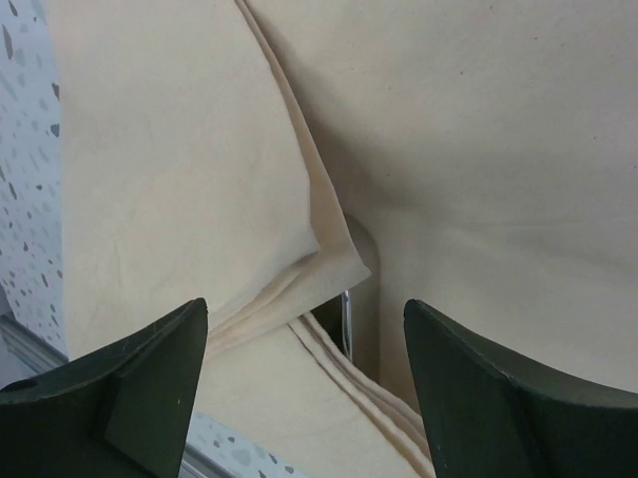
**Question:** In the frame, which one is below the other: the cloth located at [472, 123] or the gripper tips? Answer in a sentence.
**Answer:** The gripper tips appear below the cloth located at [472, 123] in the frame.

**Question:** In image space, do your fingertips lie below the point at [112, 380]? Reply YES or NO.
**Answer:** NO.

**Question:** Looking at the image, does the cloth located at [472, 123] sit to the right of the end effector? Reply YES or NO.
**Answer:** YES

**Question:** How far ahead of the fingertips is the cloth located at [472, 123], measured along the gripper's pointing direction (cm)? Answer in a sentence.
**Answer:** That'd be 6.5cm.

